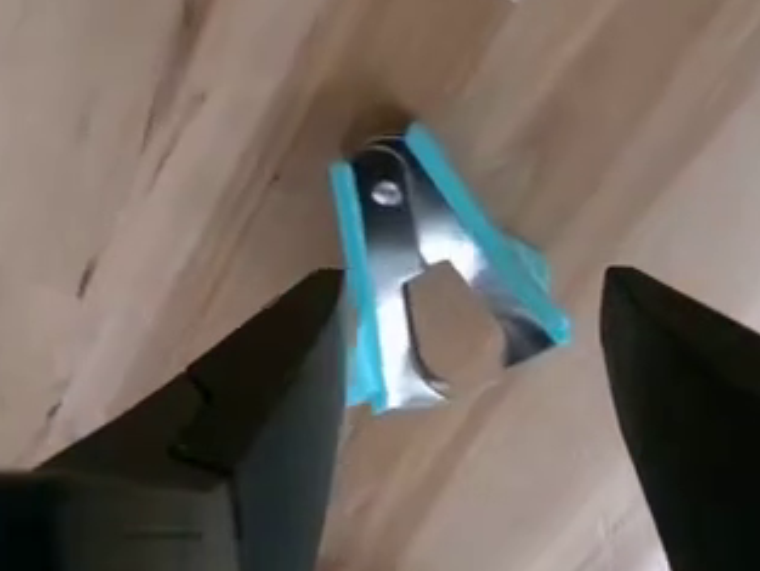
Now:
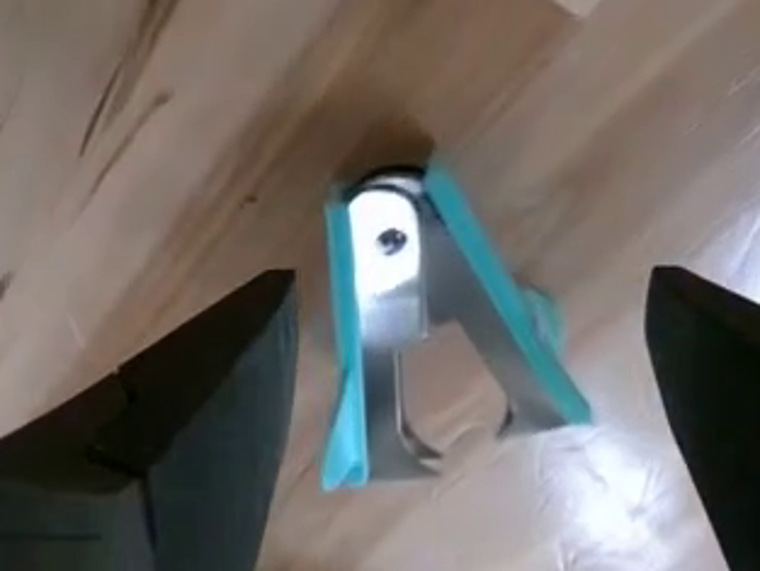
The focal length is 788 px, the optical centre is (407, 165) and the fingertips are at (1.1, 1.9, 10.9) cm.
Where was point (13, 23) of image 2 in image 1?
[89, 51]
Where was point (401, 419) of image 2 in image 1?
[413, 348]
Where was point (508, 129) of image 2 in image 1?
[472, 100]
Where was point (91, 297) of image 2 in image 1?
[157, 277]
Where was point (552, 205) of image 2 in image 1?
[522, 165]
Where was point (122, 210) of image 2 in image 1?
[177, 197]
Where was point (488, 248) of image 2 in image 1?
[474, 206]
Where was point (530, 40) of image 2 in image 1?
[476, 22]
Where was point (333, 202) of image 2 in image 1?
[337, 167]
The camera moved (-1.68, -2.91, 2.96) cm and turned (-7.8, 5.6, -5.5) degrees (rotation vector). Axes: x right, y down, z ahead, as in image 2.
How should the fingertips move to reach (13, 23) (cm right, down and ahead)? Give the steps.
Same point in image 1: (89, 51)
Lens distortion: small
Corrected for the turn = (89, 51) rotated by (7.8, -5.6, 5.5) degrees = (2, -106)
Disparity in y = -106 - 23 = -129 px
Pixels from centre = -106 - 165 = -271 px
Depth = (focal length · move down - pixels from centre · move ahead) / disparity = (788 · (-2.91) - (-271) · 2.96) / (-129) = (-2293.08 - (-802.16)) / (-129) = -1490.92 / (-129) = 11.6 cm
Right of the camera = (x - centre x) · depth / focal length = (13 - 407) · 11.6 / 788 = -5.8 cm
Down from the camera = (y - centre y) · depth / focal length = (23 - 165) · 11.6 / 788 = -2.1 cm
Offset = (right, down, depth) - fingertips = (-5.8, -2.1, 11.6) - (1.1, 1.9, 10.9) = (-6.9, -4.0, 0.7) cm
Is that point where the fingertips would close? no
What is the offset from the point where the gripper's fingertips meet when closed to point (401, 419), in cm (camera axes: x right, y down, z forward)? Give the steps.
Same point in image 1: (413, 348)
Lens distortion: small
Corrected for the turn = (413, 348) rotated by (7.8, -5.6, 5.5) degrees = (324, 235)
Disparity in y = 235 - 419 = -184 px
Pixels from centre = 235 - 165 = 70 px
Depth = (focal length · move down - pixels from centre · move ahead) / disparity = (788 · (-2.91) - 70 · 2.96) / (-184) = (-2293.08 - 207.2) / (-184) = -2500.28 / (-184) = 13.6 cm
Right of the camera = (x - centre x) · depth / focal length = (401 - 407) · 13.6 / 788 = -0.1 cm
Down from the camera = (y - centre y) · depth / focal length = (419 - 165) · 13.6 / 788 = 4.4 cm
Offset = (right, down, depth) - fingertips = (-0.1, 4.4, 13.6) - (1.1, 1.9, 10.9) = (-1.2, 2.5, 2.7) cm
Is that point where the fingertips would close? no
